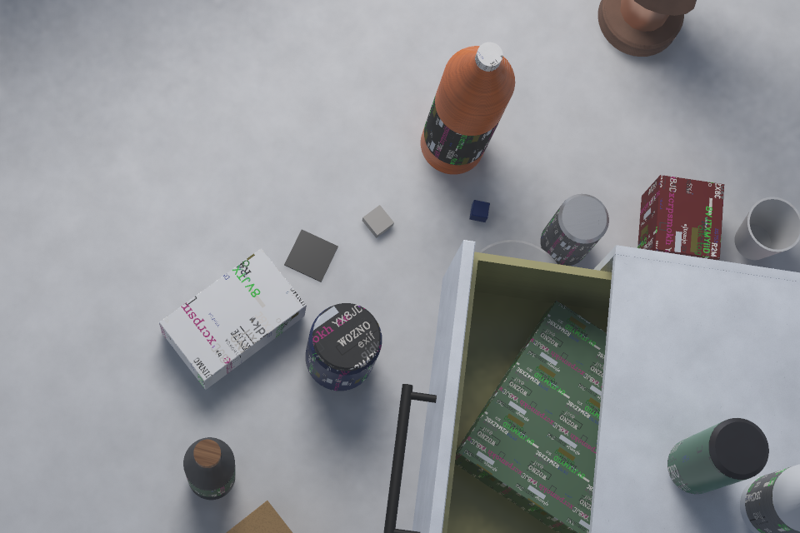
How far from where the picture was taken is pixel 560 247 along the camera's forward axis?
1868 mm

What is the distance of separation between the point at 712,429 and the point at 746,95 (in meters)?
0.90

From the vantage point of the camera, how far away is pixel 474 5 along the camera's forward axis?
6.623ft

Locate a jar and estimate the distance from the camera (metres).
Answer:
[342,346], 1.733 metres

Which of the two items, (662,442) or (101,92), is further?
(101,92)

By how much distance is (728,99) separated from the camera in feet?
6.64

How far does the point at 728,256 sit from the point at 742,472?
778 mm

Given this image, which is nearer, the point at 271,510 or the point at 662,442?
the point at 662,442

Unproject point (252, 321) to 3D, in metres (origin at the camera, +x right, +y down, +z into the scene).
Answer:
(-0.184, 0.068, 1.807)

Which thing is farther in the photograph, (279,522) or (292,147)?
(292,147)

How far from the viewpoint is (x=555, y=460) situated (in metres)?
1.45

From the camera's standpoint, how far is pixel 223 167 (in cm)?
192.1

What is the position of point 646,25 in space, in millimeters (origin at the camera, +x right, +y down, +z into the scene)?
(338, -331, 1977)

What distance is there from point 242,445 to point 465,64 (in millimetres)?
558

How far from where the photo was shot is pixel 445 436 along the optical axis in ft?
4.44

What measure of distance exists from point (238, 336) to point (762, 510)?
0.74 metres

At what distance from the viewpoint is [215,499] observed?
5.926 ft

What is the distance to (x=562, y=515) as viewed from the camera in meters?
1.44

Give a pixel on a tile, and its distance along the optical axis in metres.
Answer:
(311,256), 1.899 metres
